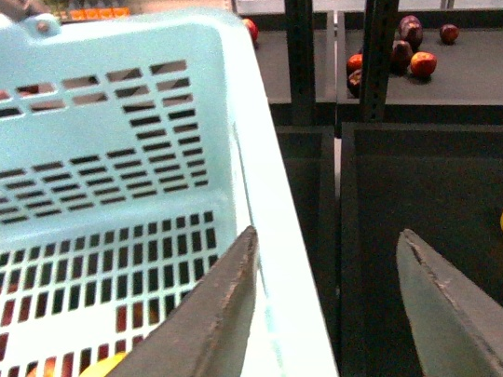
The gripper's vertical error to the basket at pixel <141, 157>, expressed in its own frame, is 9.4 cm down.
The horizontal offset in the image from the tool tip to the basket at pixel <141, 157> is 14.7 cm left.
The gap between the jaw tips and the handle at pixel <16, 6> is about 24.2 cm.
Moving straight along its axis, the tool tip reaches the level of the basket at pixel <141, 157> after 20.7 cm.
